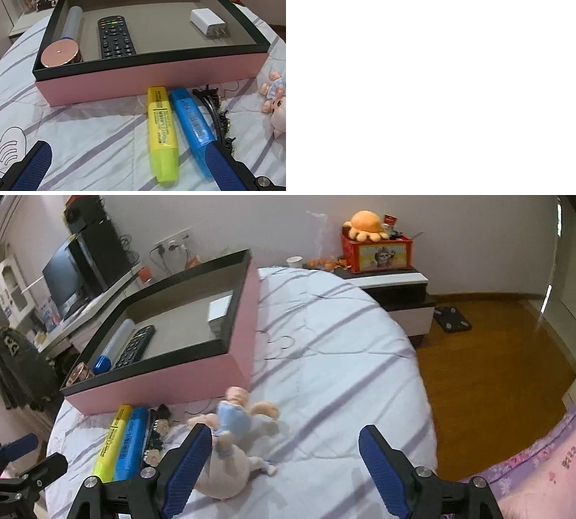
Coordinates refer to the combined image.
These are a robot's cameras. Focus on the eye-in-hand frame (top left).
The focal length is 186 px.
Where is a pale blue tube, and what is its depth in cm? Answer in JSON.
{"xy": [72, 22], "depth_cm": 28.0}
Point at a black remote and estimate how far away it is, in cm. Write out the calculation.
Pixel: (115, 36)
Edge pixels: (100, 38), (129, 35)
Span in pixels = sqrt((129 - 100)^2 + (38 - 35)^2) = 29 px
True span: about 4.1 cm
Depth = focal length * true span / span in pixels = 186 * 4.1 / 29 = 26.3 cm
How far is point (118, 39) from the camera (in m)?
0.250
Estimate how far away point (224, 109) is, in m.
0.190
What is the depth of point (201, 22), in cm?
26.4
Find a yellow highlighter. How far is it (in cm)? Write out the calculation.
Pixel: (162, 132)
Edge pixels: (148, 137), (176, 134)
Span in pixels = sqrt((176 - 148)^2 + (137 - 134)^2) = 28 px
True span: about 2.7 cm
Depth = focal length * true span / span in pixels = 186 * 2.7 / 28 = 17.9 cm
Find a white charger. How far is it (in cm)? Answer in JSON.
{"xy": [207, 23], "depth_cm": 25.2}
